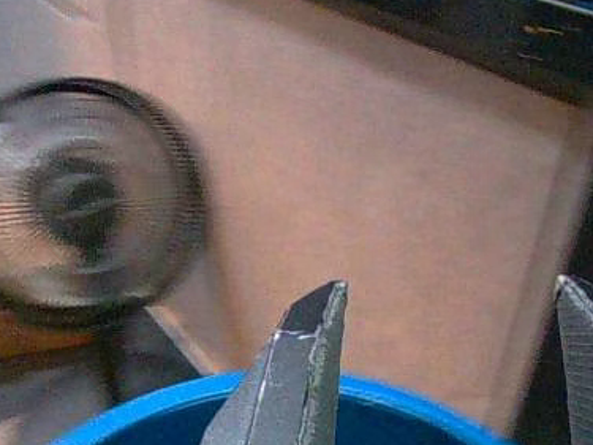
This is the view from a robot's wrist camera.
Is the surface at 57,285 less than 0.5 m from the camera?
No

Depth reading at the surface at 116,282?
Approx. 0.901 m

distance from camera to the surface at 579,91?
Approx. 0.395 m

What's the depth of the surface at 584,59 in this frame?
Approx. 0.382 m

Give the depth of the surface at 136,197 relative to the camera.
Approx. 0.911 m

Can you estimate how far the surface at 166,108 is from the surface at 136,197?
Approx. 0.132 m

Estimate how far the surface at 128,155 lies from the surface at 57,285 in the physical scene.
Approx. 0.191 m

